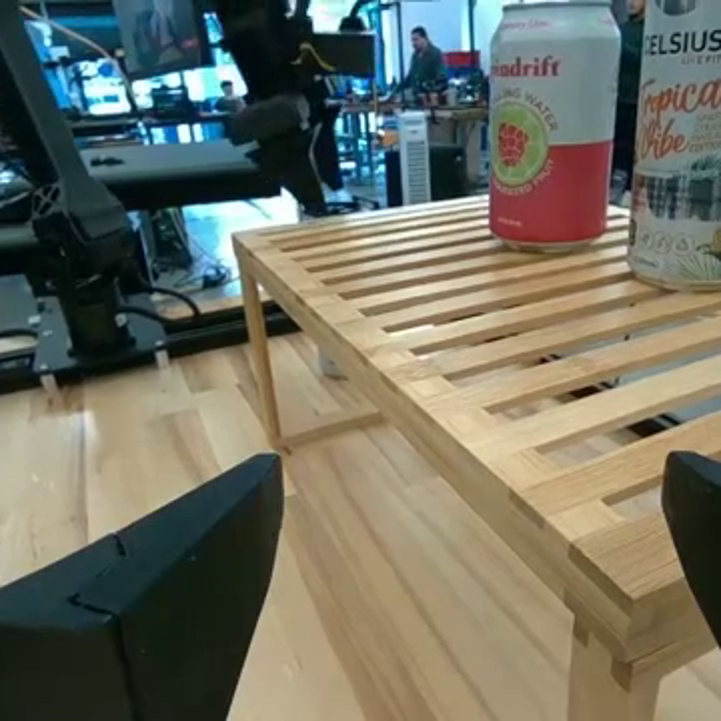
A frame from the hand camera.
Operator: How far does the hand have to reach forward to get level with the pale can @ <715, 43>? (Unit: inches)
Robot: 6.6 in more.
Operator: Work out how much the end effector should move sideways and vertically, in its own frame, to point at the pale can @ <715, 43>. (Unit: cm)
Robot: Go 9.9 cm right and 8.4 cm up.
